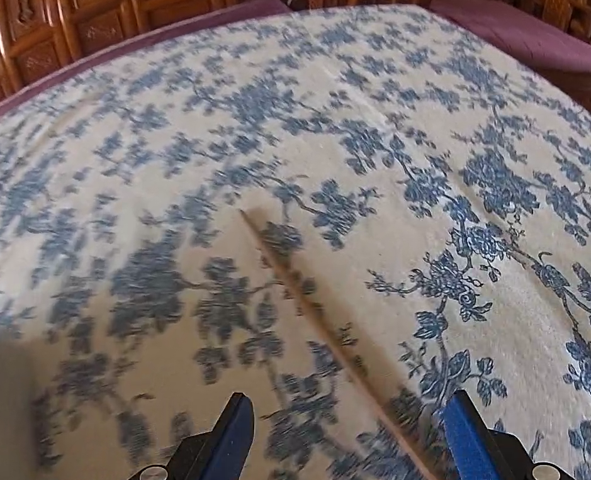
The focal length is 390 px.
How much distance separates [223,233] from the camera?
0.737 feet

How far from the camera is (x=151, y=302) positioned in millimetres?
197

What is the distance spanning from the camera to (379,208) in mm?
226

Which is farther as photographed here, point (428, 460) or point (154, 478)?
point (428, 460)

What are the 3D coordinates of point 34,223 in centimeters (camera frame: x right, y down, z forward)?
(-21.0, -2.2, 26.0)

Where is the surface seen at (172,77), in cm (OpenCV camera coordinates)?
(-14.3, -18.8, 40.0)

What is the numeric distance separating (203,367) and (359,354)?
0.073 m

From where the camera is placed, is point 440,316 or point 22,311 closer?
point 440,316

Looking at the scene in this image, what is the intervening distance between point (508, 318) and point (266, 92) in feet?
0.916

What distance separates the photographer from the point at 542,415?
13.4cm

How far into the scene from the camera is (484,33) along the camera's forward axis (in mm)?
700

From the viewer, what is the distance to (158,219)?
24.0 cm

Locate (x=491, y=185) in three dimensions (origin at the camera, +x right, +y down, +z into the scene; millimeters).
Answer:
(129, -40, 235)

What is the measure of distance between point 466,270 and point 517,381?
0.066 m

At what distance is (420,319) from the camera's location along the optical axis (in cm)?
17.4

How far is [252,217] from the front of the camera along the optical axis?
0.231 metres

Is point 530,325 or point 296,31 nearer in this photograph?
point 530,325

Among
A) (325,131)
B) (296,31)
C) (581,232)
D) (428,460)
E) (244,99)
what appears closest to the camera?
(428,460)

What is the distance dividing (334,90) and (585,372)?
296mm

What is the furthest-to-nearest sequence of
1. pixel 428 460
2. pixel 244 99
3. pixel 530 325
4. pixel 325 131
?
pixel 244 99
pixel 325 131
pixel 530 325
pixel 428 460

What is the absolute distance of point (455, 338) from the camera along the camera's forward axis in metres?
0.166

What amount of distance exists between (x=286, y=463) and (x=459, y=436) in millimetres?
78

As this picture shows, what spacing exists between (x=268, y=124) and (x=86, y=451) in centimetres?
25.1
